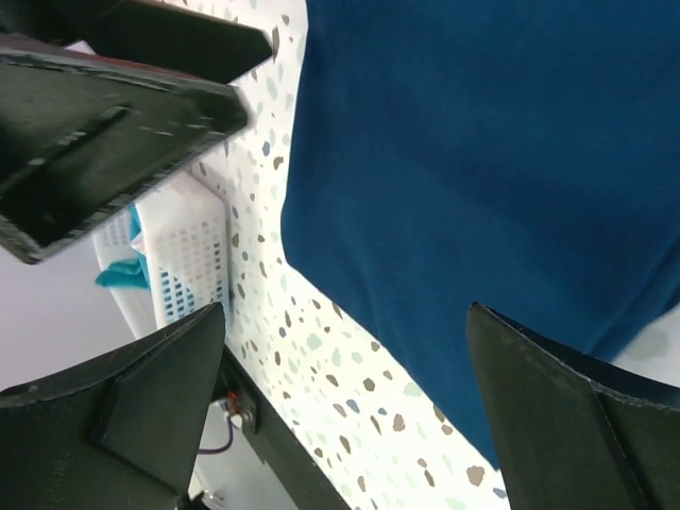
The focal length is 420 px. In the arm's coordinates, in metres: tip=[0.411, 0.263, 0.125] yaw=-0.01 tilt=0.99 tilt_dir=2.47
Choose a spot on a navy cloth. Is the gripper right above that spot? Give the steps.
Navy cloth: at (485, 156)
Going straight down, the gripper lands at: (491, 257)
Error right in the image: about -0.009 m
Error up in the image: about 0.047 m
Image right, in the arm's axes = (cos(yaw), sin(yaw)) = (cos(-0.01), sin(-0.01)) = (1.000, -0.010)
Image up, in the arm's axes = (-sin(yaw), cos(yaw)) = (0.010, 1.000)
Move = error right * image right + error up * image up = -0.009 * (1.000, -0.010) + 0.047 * (0.010, 1.000) = (-0.009, 0.047) m
Target = tip + move = (0.411, 0.263) + (-0.009, 0.047) = (0.402, 0.310) m
Distance to move = sqrt((-0.009)^2 + 0.047^2) = 0.048 m
Lined up (within 0.02 m)? 0.048 >= 0.02, so no
